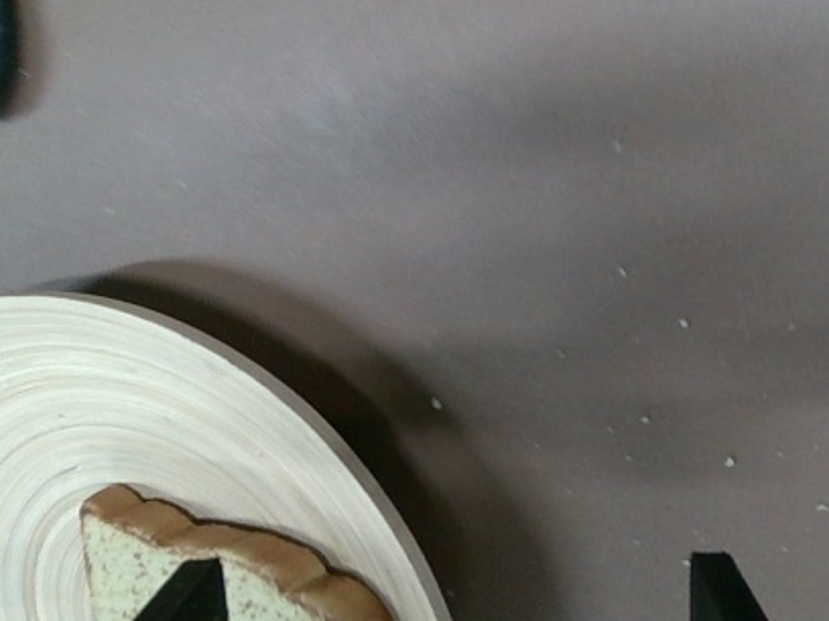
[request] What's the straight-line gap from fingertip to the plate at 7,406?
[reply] 23.6 cm
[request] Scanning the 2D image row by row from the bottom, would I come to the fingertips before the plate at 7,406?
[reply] yes
